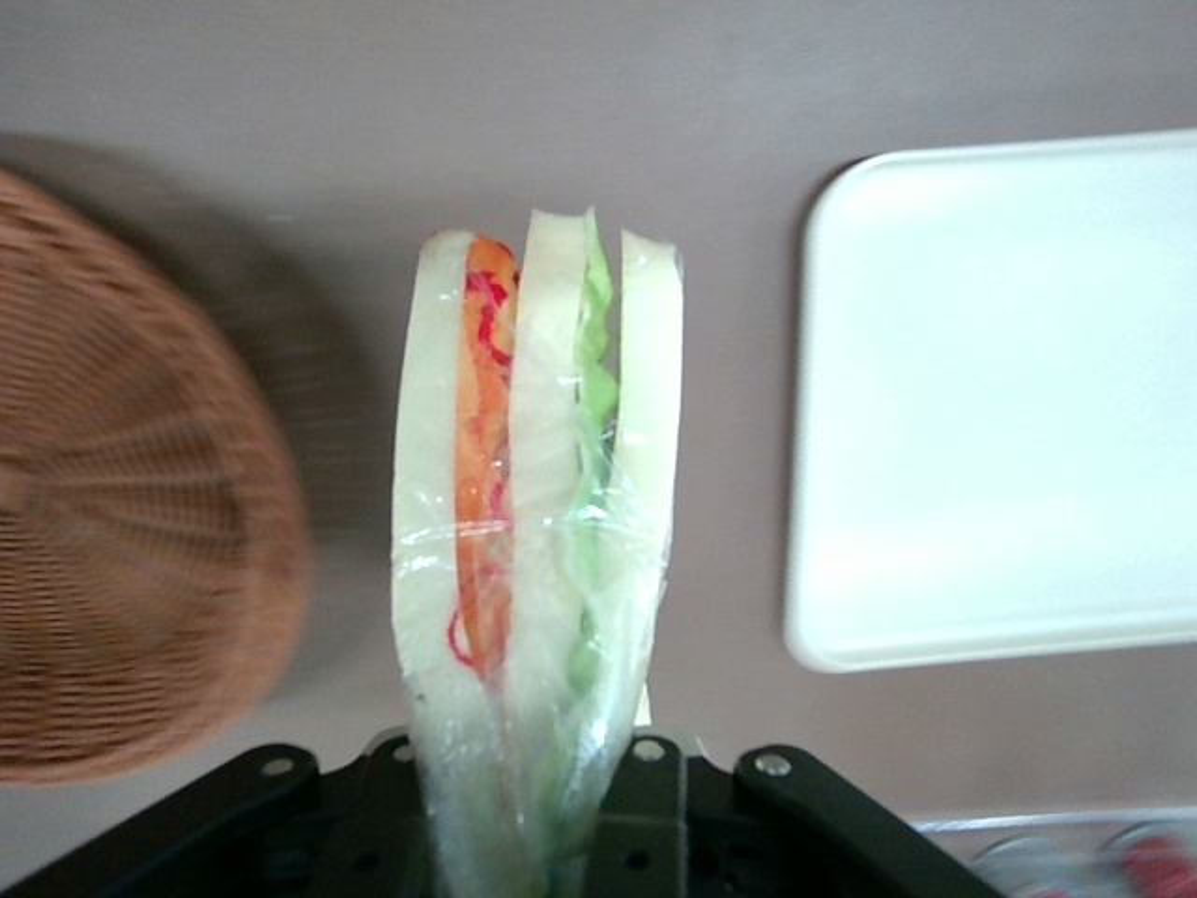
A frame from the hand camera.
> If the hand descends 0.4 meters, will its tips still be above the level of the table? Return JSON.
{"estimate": false}
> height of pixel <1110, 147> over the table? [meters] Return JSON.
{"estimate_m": 0.000}
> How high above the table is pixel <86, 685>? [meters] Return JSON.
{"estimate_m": 0.021}
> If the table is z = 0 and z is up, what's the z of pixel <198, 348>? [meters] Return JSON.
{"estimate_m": 0.058}
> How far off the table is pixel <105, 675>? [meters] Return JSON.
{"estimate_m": 0.019}
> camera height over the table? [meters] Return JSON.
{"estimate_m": 0.320}
